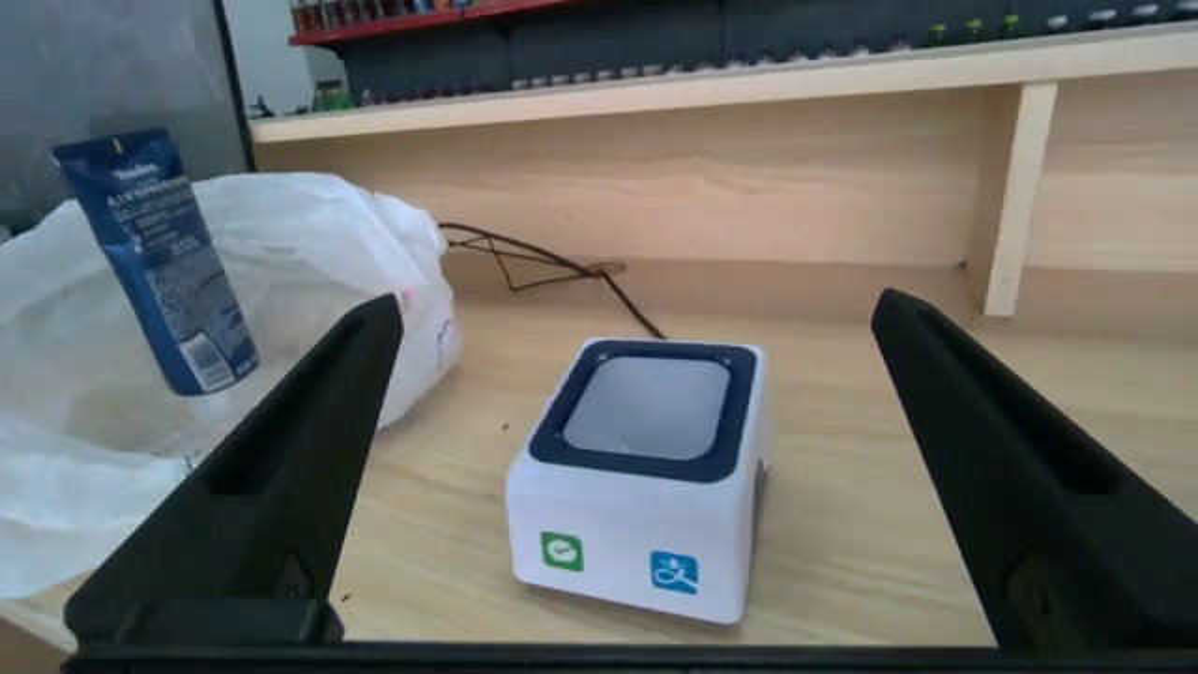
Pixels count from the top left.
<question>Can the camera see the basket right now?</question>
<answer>no</answer>
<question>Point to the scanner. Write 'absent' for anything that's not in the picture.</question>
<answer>(x=644, y=476)</answer>
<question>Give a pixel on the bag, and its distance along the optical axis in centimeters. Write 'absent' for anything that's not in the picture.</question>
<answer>(x=77, y=431), 40.7 cm</answer>
